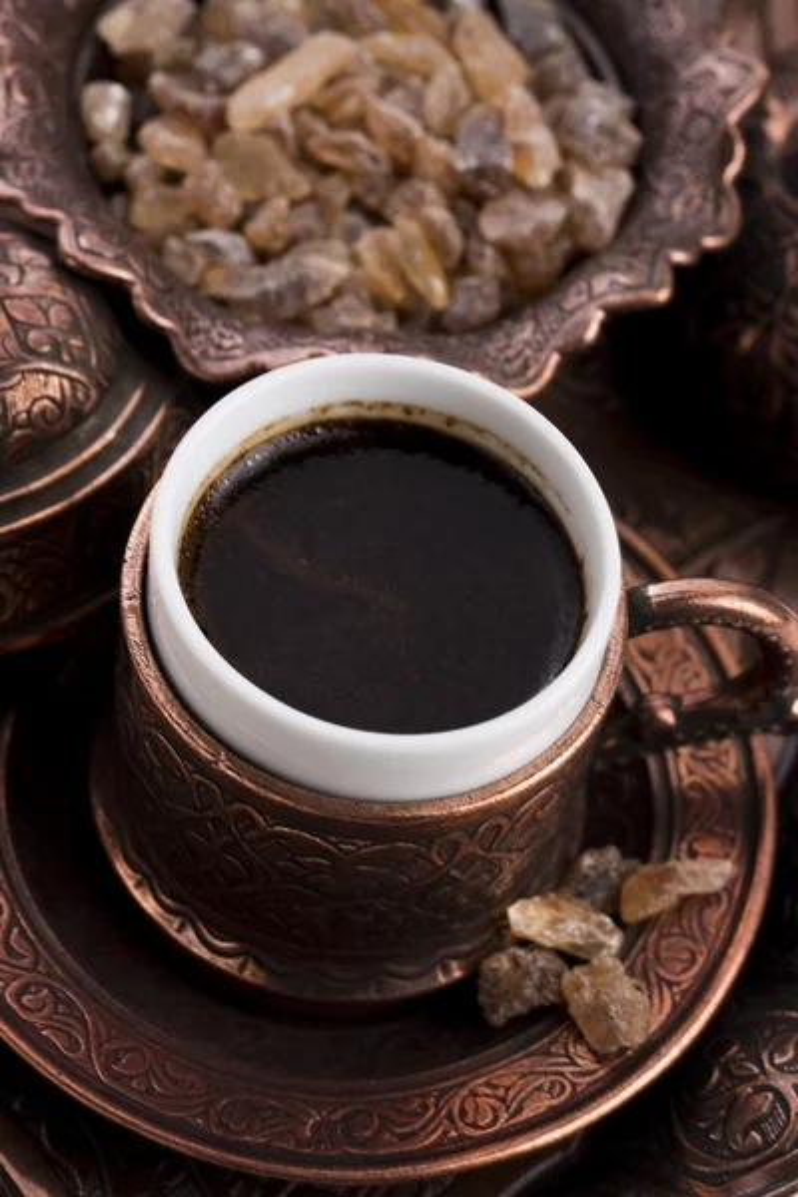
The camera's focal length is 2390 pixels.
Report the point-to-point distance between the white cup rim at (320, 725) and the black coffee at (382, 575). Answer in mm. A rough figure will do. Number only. 32
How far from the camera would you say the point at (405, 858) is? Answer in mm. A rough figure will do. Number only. 311
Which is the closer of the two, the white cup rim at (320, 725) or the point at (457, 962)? white cup rim at (320, 725)
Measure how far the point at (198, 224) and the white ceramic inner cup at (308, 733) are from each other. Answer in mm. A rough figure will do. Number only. 134
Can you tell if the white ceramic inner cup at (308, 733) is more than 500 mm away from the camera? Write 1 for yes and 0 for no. 0
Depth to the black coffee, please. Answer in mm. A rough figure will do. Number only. 317
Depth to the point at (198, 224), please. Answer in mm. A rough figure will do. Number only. 399
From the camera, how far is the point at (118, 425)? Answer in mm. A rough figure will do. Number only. 355
